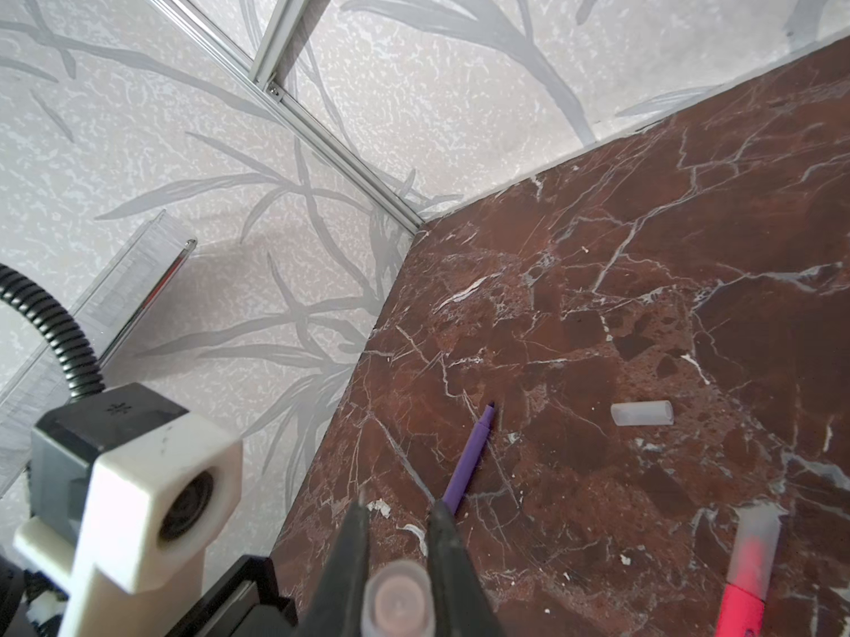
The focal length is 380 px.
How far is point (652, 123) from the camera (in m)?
0.432
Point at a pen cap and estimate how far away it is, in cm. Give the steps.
Location: (759, 520)
Endpoints: (746, 591), (763, 504)
Size in pixels = sqrt((763 - 746)^2 + (591 - 504)^2) = 89 px
True size: about 4.5 cm
Distance = focal length * true size / size in pixels = 380 * 4.5 / 89 = 19.2 cm
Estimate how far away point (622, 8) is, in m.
0.399
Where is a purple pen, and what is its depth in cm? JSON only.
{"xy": [461, 475], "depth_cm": 36.8}
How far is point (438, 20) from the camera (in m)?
0.486
